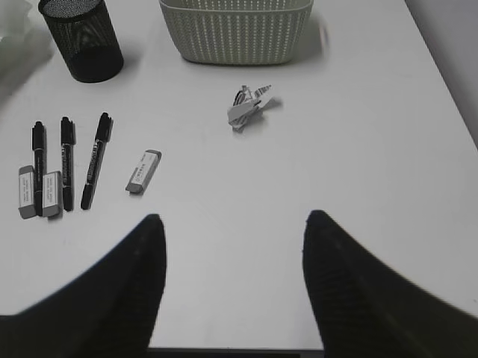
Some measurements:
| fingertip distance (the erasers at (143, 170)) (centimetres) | 29.8 |
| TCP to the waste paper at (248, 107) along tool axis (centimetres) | 32.3 |
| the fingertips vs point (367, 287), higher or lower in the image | higher |
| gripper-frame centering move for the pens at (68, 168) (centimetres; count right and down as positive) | (-18.3, 10.0) |
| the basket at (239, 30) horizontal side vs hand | right |
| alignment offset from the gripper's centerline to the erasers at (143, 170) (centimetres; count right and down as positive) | (-9.7, 9.7) |
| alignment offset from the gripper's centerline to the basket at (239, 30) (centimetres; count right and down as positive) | (1.0, -3.6) |
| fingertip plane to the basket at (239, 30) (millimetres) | 395 |
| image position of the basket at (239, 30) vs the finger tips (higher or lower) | higher |
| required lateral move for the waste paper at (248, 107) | right |
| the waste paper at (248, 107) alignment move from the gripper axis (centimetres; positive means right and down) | (1.9, 4.3) |
